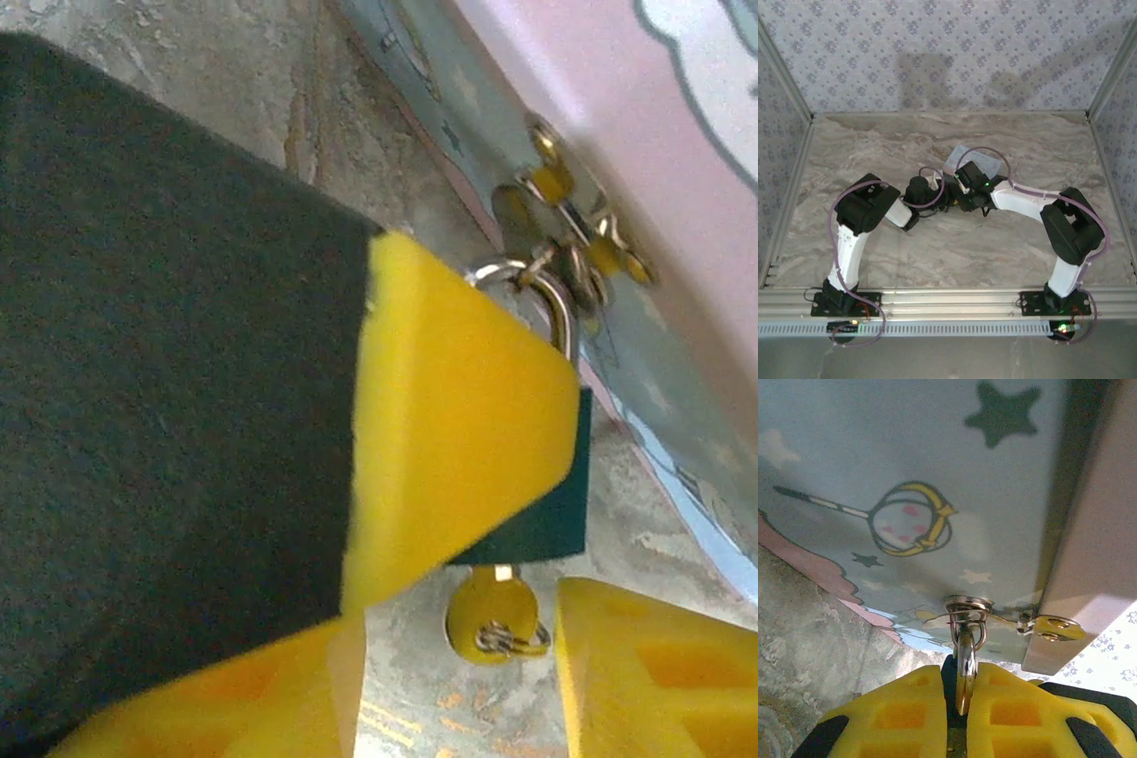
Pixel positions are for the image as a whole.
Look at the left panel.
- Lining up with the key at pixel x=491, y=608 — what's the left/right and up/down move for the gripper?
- right 0.4 centimetres, up 0.4 centimetres
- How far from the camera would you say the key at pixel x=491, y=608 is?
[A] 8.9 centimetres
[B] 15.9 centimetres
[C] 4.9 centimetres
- A
